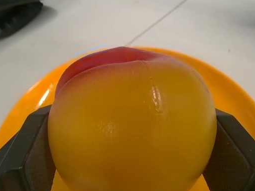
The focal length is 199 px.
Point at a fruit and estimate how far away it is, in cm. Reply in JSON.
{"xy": [132, 132], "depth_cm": 6.2}
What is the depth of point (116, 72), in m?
0.070
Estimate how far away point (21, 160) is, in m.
0.060
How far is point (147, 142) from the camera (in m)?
0.061
